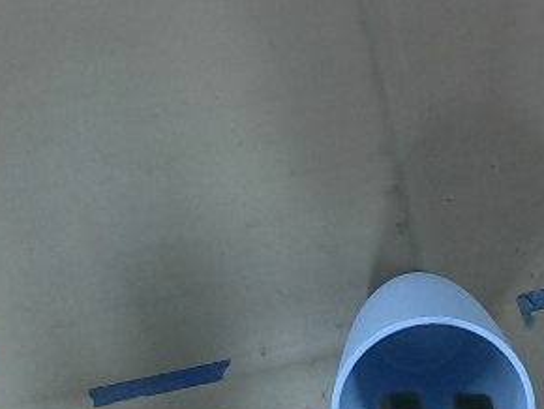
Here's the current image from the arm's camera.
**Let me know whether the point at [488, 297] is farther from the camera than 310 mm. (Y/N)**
Y

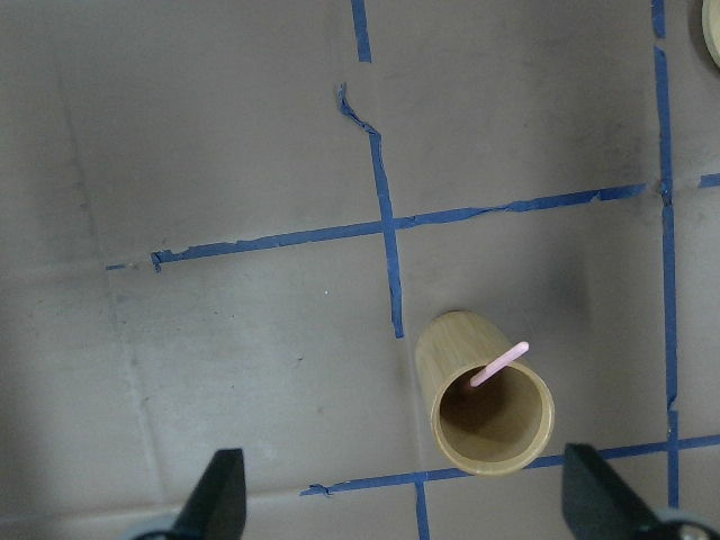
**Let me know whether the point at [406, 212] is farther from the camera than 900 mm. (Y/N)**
N

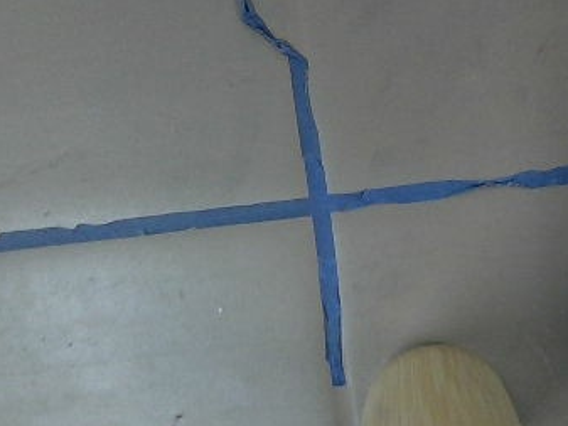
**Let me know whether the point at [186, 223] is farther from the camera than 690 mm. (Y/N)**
N

